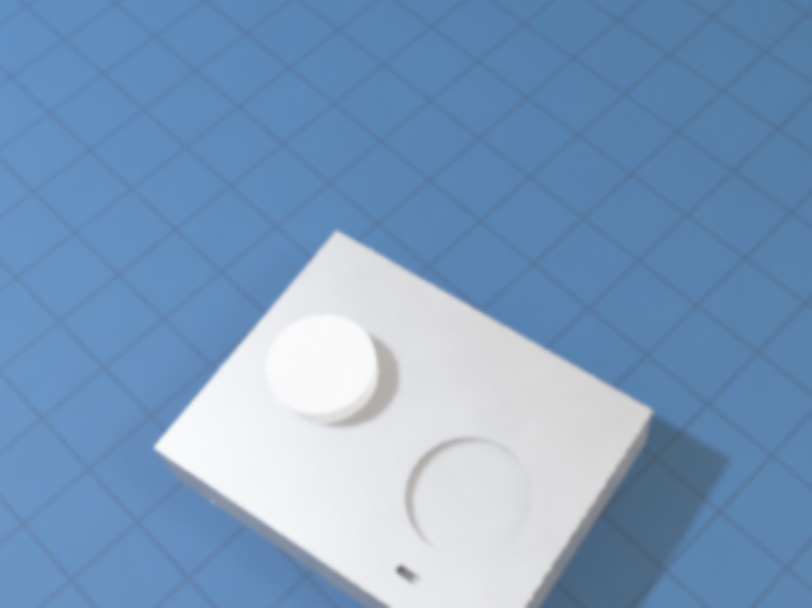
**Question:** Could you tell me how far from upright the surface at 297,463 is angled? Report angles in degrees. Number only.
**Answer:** 90

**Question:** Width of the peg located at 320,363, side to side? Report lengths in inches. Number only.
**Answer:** 2

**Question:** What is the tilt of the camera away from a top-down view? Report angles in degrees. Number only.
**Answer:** 30

